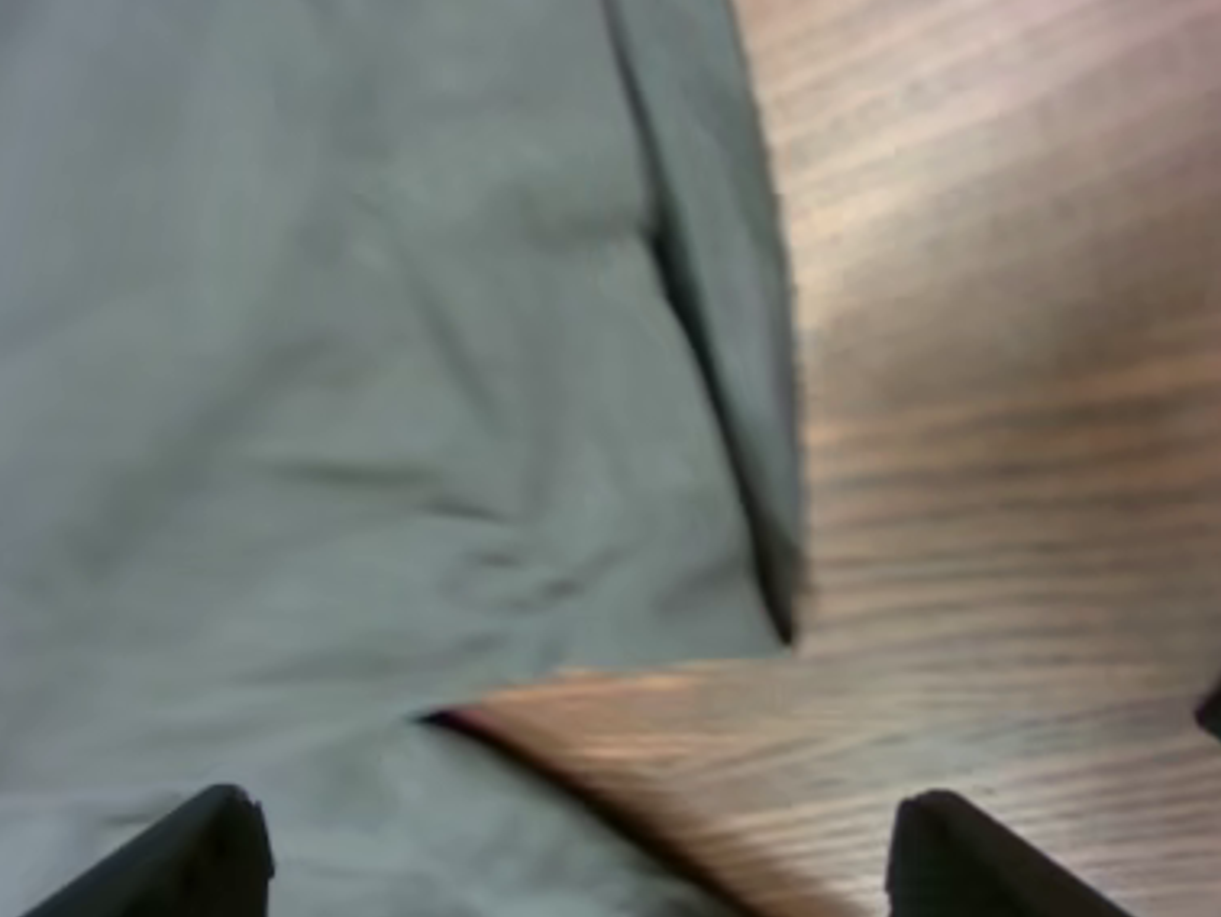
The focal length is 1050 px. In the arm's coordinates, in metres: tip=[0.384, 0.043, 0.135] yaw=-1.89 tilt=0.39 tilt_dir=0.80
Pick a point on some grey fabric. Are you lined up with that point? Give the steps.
Grey fabric: pixel (172, 337)
Where the gripper would land: (812, 456)
Gap right in the picture ≈ -0.174 m
Gap up in the picture ≈ 0.016 m
Picture right, in the arm's axes = (cos(yaw), sin(yaw)) = (cos(-1.89), sin(-1.89)) = (-0.314, -0.949)
Picture up, in the arm's axes = (-sin(yaw), cos(yaw)) = (0.949, -0.314)
Move = gap right * picture right + gap up * picture up = -0.174 * (-0.314, -0.949) + 0.016 * (0.949, -0.314) = (0.070, 0.160) m
New position = tip + move = (0.384, 0.043) + (0.070, 0.160) = (0.454, 0.203) m
Distance to move = sqrt(0.070^2 + 0.160^2) = 0.175 m
Lined up (within 0.02 m)? 0.175 >= 0.02, so no
